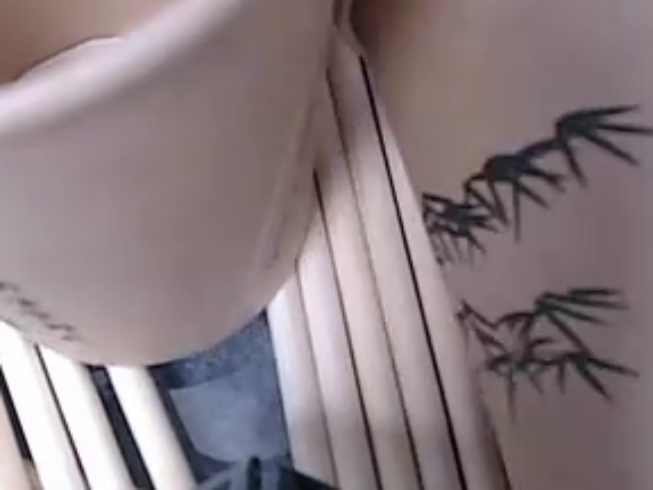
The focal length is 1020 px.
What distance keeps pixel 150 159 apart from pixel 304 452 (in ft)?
0.27

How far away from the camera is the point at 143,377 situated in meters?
0.15

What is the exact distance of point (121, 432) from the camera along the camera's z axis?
0.15m

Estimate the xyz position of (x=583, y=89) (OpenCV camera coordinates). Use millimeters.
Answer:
(25, -15, 100)

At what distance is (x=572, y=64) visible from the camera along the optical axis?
0.329ft

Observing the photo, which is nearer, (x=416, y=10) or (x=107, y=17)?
(x=416, y=10)

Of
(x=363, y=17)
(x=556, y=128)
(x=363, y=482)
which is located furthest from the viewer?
(x=363, y=482)

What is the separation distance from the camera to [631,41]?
98mm

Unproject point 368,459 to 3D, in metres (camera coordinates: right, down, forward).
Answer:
(0.006, 0.031, 0.148)

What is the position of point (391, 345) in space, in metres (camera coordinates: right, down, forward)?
(0.010, 0.015, 0.153)

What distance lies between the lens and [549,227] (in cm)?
10.3

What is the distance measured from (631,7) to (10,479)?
0.10m

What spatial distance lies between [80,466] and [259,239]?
0.05 meters

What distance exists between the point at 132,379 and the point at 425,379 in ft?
0.14

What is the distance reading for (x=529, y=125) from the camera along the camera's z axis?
0.10 metres

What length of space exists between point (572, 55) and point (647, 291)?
2.4 cm

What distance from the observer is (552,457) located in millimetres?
109

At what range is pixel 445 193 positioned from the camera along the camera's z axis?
114mm

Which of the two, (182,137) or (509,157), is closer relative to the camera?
(182,137)

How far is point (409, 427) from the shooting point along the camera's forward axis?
0.15 meters

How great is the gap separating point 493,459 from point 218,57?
0.10 meters

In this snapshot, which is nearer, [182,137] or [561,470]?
[182,137]

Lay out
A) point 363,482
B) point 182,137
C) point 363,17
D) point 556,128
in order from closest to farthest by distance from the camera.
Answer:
point 182,137 → point 556,128 → point 363,17 → point 363,482
